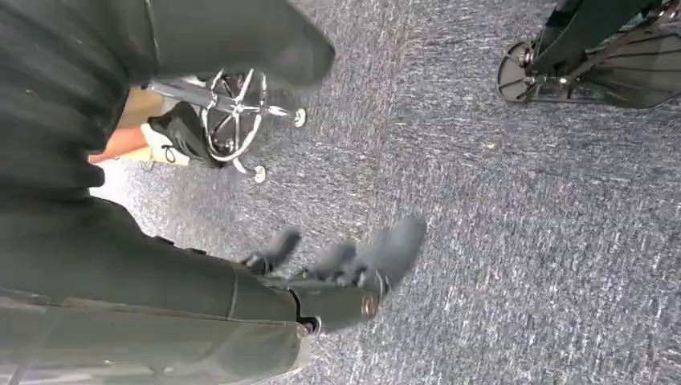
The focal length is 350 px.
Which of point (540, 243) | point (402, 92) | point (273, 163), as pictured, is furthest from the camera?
point (273, 163)

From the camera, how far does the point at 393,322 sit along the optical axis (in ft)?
2.245

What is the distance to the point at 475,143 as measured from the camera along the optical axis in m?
0.607

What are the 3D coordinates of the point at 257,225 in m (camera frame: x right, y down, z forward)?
(-0.240, 0.088, 1.000)

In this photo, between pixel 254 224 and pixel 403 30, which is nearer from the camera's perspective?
pixel 403 30

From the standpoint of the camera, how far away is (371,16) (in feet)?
2.574

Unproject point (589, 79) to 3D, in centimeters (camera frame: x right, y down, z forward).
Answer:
(35.1, -16.3, 48.6)

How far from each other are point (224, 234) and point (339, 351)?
55.1 centimetres

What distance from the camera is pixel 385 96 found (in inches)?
29.17

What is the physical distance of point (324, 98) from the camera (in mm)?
864

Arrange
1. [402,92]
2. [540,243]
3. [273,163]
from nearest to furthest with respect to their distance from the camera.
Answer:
[540,243]
[402,92]
[273,163]

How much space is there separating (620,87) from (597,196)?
0.150m

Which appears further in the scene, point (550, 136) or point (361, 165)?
point (361, 165)

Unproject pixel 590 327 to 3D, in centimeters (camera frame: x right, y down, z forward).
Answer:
(34.9, 18.5, 48.0)

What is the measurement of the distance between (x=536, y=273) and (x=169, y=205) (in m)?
1.305

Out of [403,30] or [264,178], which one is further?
[264,178]

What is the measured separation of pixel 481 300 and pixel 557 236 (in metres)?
0.159

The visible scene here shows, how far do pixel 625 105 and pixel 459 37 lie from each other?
296mm

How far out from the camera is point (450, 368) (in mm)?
602

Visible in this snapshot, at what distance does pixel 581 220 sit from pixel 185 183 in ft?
4.066

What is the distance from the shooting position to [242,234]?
1.044m

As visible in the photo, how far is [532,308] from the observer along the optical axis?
528mm

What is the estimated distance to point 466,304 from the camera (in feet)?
1.951
